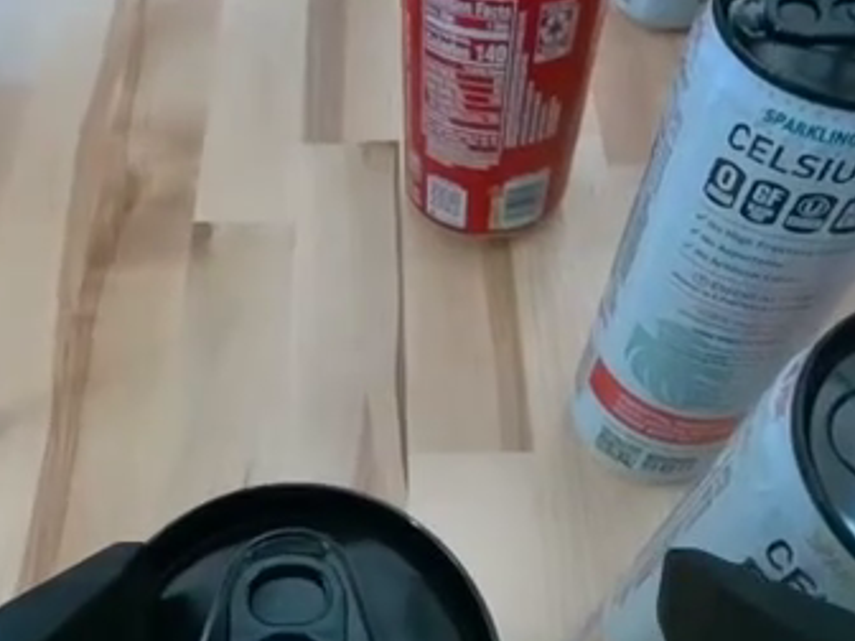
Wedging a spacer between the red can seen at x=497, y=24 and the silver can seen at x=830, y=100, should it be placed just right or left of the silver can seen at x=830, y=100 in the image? left
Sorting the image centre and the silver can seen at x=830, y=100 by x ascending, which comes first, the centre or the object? the centre
